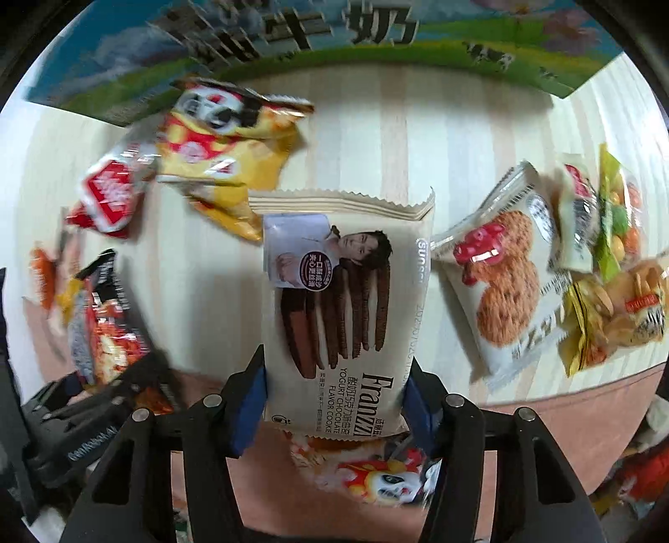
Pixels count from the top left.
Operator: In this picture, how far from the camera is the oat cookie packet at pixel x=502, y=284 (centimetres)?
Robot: I'd estimate 10.5 centimetres.
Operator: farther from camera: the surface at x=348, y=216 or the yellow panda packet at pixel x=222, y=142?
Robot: The yellow panda packet at pixel x=222, y=142 lies farther out.
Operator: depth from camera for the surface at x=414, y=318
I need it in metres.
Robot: About 0.082 metres.
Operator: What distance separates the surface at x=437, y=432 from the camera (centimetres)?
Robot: It's roughly 6.3 centimetres from the lens.
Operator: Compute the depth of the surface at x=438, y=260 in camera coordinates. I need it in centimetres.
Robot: It's about 11.3 centimetres away.
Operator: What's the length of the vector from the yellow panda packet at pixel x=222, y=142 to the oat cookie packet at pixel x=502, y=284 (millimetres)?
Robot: Approximately 151 millimetres.
